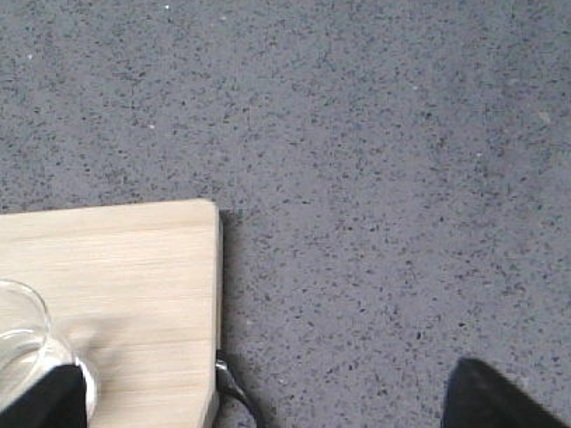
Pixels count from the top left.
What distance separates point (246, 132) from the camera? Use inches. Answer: 15.5 in, roughly.
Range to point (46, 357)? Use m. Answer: 0.266 m from the camera.
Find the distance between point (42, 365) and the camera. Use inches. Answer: The camera is 10.4 in from point (42, 365).
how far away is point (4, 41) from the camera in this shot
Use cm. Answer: It's roughly 46.3 cm from the lens.
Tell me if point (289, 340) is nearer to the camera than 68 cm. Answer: yes
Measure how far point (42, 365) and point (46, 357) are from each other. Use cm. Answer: Somewhere around 0.4 cm.
